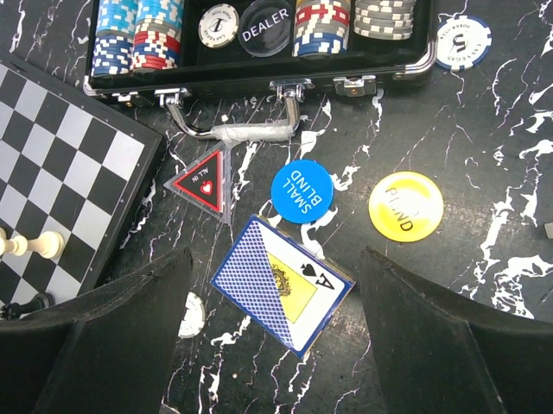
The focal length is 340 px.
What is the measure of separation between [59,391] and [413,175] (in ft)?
0.760

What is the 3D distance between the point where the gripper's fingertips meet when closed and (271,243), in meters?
0.104

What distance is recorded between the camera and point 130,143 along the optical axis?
0.994 feet

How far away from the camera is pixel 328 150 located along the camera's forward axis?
0.266 meters

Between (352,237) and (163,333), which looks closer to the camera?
(163,333)

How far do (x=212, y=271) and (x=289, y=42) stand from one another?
0.656 feet

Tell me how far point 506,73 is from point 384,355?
221 millimetres

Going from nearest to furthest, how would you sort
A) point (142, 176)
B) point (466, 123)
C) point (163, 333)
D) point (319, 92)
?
point (163, 333)
point (466, 123)
point (319, 92)
point (142, 176)

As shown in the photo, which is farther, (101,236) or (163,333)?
(101,236)

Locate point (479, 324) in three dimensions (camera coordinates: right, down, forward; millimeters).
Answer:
(40, 22, 65)

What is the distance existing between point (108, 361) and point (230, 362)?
221 millimetres

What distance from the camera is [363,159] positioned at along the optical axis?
25.6cm

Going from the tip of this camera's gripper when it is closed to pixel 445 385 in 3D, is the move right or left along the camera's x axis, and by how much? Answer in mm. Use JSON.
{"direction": "right", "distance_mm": 38}

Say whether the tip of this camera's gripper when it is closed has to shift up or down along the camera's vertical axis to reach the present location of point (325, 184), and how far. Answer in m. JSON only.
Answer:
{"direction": "up", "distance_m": 0.040}

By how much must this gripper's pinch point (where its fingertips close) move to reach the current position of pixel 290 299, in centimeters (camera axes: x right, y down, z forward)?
(1.1, 4.5, 9.5)

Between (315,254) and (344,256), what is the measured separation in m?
0.022

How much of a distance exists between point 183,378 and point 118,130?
0.750 feet

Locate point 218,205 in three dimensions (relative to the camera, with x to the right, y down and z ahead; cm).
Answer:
(-4.9, -0.4, 28.3)

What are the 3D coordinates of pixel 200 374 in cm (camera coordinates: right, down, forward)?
(-6.5, 14.0, 28.6)

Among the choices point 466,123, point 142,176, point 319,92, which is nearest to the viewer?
point 466,123

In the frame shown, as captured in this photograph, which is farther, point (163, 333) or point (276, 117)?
point (276, 117)

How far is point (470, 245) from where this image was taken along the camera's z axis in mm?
228

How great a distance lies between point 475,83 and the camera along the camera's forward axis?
0.773ft

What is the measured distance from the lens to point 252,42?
282 mm

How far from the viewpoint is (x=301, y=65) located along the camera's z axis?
236 mm

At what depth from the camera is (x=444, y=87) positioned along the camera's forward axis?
242 mm

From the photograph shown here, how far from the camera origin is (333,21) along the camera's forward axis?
22.7 centimetres
